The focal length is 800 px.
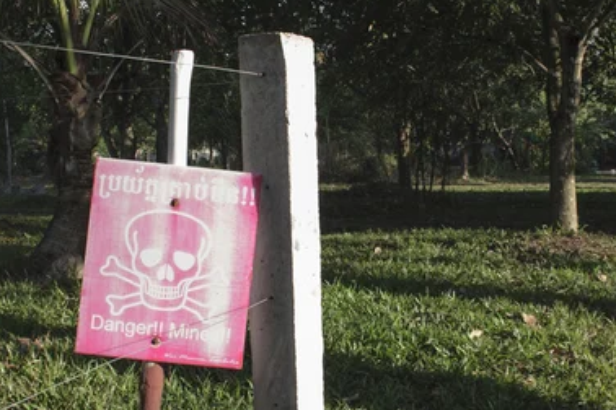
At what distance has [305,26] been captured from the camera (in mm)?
11785

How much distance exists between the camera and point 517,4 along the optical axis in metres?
10.8

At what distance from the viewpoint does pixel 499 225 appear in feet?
41.6

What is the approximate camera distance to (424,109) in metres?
15.2

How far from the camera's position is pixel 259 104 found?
2275mm

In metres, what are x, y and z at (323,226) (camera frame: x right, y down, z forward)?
(0.28, 0.39, 14.10)

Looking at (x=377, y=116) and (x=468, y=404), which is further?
(x=377, y=116)

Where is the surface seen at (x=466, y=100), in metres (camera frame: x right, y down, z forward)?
(3.11, -2.06, 15.62)

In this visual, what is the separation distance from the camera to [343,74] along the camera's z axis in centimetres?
1245

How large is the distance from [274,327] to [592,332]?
3948mm

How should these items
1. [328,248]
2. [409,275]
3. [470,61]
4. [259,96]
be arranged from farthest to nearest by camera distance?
[470,61]
[328,248]
[409,275]
[259,96]

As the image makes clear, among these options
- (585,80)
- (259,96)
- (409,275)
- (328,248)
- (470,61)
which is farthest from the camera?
(585,80)

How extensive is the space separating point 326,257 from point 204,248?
22.0 ft

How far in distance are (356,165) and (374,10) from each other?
20007 millimetres

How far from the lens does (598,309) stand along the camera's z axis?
627cm

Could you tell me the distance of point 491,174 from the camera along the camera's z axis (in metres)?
31.2

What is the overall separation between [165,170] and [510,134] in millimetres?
31876

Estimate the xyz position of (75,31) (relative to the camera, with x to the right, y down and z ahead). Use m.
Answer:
(-2.17, -1.62, 7.54)

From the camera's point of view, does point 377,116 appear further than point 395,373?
Yes

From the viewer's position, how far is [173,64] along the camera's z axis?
84.3 inches

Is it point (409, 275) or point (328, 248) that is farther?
point (328, 248)

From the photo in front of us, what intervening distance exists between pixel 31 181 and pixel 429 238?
33084mm

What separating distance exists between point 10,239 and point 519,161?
25.2 metres
